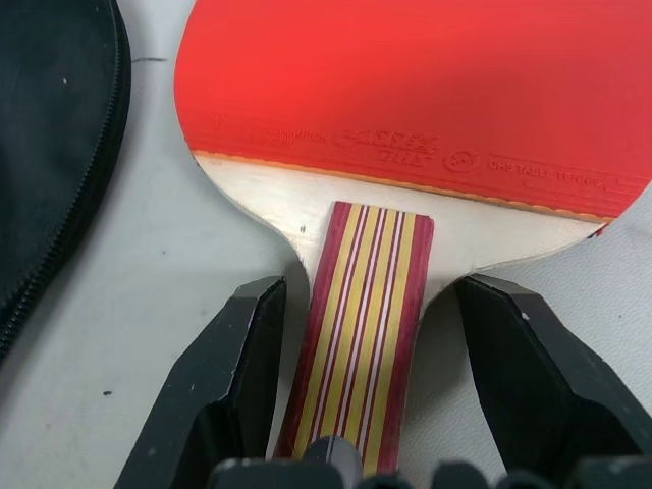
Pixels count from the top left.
**Tell me how far into the scene the spot at pixel (388, 303) sits, measured from the camera. In cm, please. Just the number.**
8.7

**Tell me how far into the scene the spot at pixel (512, 143) sits, measured from the camera. In cm, please. Just the number.**
10.1

**Tell me how far into the scene the spot at pixel (48, 344) sits, measured from the camera. In cm, please. Just the number.**
10.8

**Tell me how far into the scene the spot at pixel (178, 332) sits, measured from the camera. In cm, please. Just the number.**
10.8

**Tell me how far into the scene the spot at pixel (26, 205) sits, measured from the camera. In cm, please. Just the number.**
12.1

**Tell me how far into the scene the spot at pixel (53, 202) sits, measured from the camera. In cm, please. Just the number.**
12.1

**Give the depth of the spot at pixel (622, 254) relative to the camera. In cm, please. Just the number.**
10.9

